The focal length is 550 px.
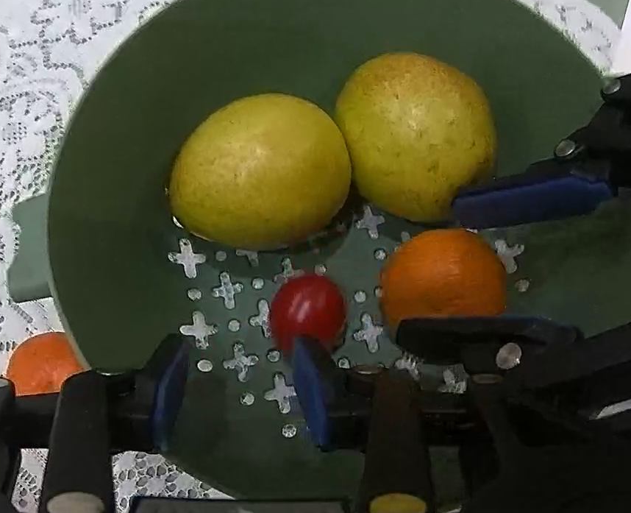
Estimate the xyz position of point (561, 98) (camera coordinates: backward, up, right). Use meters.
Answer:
(-0.193, 0.059, 0.098)

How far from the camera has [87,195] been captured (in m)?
0.17

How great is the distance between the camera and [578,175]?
0.485 feet

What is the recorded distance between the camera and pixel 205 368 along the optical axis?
0.21m

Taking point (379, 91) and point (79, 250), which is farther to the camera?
point (379, 91)

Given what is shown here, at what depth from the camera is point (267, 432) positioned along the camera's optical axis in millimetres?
186

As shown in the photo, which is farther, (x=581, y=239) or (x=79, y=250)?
(x=581, y=239)

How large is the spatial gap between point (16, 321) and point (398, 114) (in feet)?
0.61

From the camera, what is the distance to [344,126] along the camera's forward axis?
0.21m

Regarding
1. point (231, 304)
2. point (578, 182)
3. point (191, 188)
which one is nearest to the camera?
point (578, 182)

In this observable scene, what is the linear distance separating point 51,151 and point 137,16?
9.9 cm

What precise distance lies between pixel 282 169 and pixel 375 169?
0.124ft

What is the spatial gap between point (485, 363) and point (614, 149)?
71 millimetres

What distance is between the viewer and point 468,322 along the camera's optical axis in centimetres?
14.7

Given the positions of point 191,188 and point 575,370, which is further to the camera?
point 191,188

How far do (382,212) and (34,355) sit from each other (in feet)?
0.51

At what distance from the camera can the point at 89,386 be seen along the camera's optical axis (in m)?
0.10

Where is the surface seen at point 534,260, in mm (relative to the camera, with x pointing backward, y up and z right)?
(-210, -3, 89)

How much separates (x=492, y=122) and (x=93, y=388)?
6.82 inches

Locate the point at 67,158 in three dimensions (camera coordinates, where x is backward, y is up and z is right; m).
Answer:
(-0.159, 0.030, -0.078)

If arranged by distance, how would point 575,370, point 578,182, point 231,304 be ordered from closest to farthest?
point 575,370
point 578,182
point 231,304

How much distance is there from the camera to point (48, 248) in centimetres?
14.5

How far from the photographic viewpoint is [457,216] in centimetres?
18.7
